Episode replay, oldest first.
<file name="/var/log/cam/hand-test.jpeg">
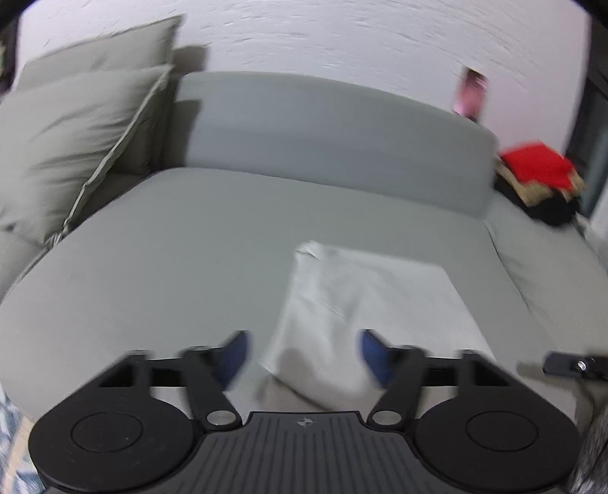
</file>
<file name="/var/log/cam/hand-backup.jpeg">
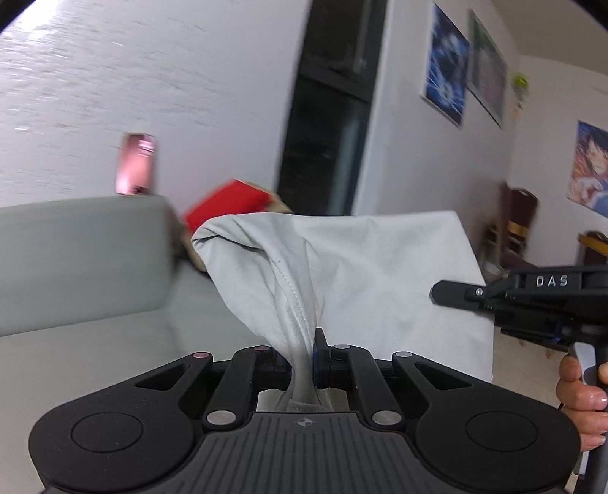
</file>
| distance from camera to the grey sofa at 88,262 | 18.7 in |
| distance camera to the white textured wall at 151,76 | 20.2 in |
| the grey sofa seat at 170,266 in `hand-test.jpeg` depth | 13.2 in |
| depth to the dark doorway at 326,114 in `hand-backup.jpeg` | 38.2 in |
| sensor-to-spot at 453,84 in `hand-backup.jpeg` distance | 48.7 in |
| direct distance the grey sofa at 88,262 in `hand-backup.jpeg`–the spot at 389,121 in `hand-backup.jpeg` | 46.6 in |
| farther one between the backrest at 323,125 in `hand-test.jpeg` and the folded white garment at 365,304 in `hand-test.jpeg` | The backrest |
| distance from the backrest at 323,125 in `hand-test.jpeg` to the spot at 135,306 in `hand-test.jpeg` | 21.3 in |
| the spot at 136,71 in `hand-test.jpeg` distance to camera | 17.3 in |
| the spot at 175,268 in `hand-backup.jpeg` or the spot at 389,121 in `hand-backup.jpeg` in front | The spot at 175,268 in `hand-backup.jpeg` |
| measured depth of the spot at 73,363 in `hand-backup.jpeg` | 13.5 in |
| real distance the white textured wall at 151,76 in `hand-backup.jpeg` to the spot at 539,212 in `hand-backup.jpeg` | 115.6 in |
